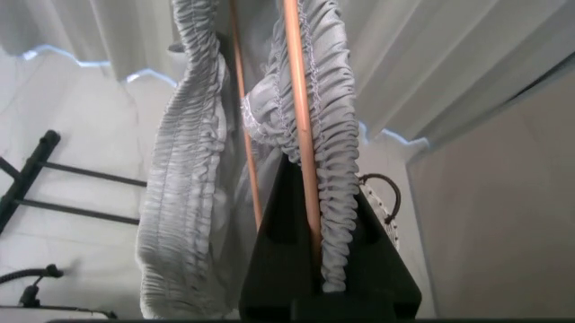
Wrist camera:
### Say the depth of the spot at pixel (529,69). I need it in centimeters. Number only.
105.8

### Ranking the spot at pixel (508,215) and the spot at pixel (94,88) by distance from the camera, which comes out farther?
spot at pixel (94,88)

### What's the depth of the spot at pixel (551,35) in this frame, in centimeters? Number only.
99.2

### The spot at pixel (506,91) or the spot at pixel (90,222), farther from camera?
spot at pixel (506,91)

